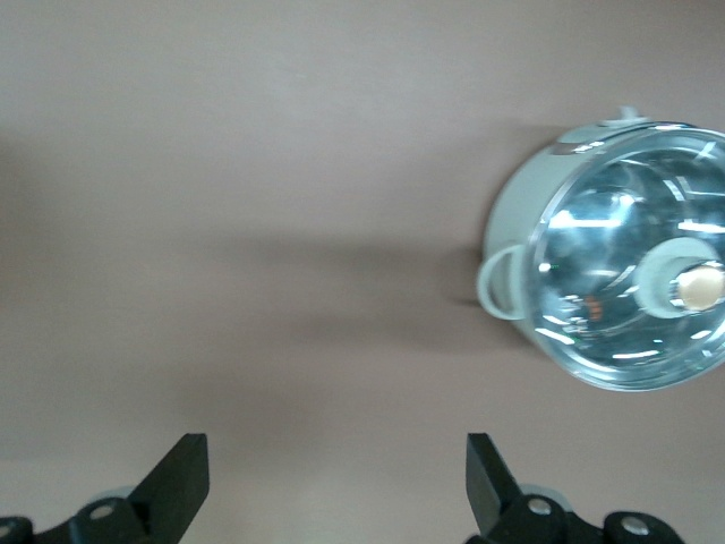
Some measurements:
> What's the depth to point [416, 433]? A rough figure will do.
The camera is 23 inches from point [416, 433].
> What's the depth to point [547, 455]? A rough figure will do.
The camera is 23 inches from point [547, 455].
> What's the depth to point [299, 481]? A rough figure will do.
The camera is 23 inches from point [299, 481].
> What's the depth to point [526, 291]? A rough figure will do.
The camera is 16 inches from point [526, 291].
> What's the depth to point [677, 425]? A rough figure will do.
The camera is 23 inches from point [677, 425].
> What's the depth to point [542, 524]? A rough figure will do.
The camera is 4 inches from point [542, 524].
